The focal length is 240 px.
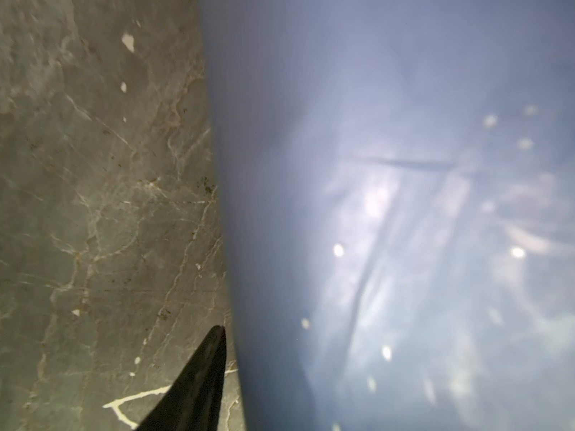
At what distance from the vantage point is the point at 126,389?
115 mm

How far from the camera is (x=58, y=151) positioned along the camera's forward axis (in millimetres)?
95

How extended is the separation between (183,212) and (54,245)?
0.192ft

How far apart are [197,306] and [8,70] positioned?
0.120m

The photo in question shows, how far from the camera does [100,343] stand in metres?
0.110

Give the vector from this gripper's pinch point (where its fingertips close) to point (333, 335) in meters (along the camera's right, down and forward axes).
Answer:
(0.024, -0.001, 0.005)

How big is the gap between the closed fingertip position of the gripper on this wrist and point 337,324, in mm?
26

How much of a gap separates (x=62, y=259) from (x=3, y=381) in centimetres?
6.5

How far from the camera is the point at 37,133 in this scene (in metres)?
0.094

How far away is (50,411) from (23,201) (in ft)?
0.313

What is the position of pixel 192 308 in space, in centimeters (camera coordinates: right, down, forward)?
(-4.5, 4.0, 11.2)

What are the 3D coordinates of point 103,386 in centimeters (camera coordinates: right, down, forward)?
(-8.8, 7.7, 11.4)

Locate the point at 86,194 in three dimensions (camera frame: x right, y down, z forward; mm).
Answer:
(-87, -9, 99)

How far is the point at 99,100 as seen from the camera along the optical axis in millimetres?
94

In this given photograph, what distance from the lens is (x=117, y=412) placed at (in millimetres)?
116

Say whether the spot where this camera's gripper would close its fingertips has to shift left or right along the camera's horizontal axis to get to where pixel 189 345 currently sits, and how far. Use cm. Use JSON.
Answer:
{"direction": "left", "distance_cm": 4.1}

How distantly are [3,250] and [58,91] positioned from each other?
7.0 cm

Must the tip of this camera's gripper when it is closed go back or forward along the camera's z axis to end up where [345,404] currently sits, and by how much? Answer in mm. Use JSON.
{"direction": "back", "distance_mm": 29}

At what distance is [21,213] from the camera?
0.098 metres

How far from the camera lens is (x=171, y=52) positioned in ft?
0.309

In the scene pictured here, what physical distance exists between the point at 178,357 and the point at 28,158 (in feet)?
0.345

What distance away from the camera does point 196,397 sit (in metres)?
0.062
